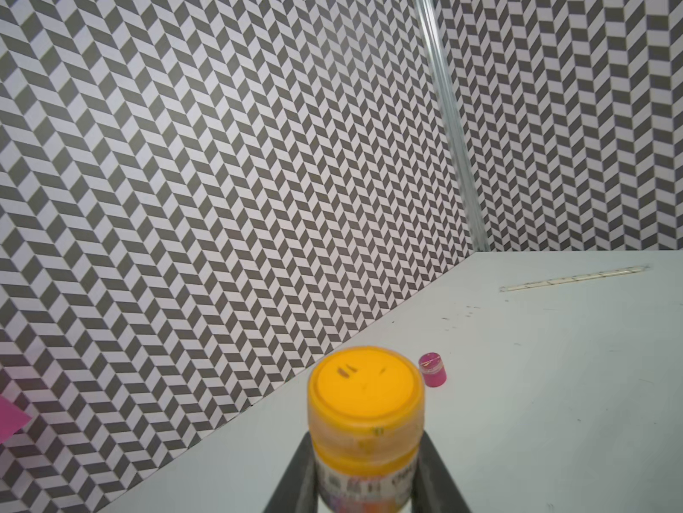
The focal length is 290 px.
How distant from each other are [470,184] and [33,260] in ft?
2.882

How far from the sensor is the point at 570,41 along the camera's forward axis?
52.6cm

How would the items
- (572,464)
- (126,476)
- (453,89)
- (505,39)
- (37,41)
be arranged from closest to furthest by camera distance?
(572,464), (37,41), (126,476), (505,39), (453,89)

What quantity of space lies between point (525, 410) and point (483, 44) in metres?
0.691

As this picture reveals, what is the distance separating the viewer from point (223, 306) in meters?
0.536

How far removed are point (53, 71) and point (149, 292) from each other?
1.005 feet

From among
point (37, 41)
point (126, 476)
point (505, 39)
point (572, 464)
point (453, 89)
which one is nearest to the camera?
point (572, 464)

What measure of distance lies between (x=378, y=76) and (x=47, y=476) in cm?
90.7

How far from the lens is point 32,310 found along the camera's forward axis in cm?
41.8

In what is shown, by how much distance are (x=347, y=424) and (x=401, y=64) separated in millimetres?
795

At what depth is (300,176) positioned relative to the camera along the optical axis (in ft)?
1.964

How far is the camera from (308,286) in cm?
61.4

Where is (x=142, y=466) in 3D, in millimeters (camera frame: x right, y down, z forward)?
(-341, 337, 479)

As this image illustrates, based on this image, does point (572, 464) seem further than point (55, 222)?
No

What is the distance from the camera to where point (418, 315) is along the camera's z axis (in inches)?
23.53

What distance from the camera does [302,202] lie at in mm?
603

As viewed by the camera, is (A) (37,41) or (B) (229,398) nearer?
(A) (37,41)

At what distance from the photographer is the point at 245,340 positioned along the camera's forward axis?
55.5 cm

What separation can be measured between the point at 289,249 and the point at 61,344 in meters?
0.375

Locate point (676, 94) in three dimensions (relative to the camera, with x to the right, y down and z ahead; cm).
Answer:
(52.1, -23.8, 44.3)

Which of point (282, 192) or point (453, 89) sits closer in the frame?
point (282, 192)

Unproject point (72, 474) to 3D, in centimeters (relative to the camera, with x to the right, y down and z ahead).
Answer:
(-42.1, 31.8, 44.2)

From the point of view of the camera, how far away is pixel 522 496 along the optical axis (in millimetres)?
231
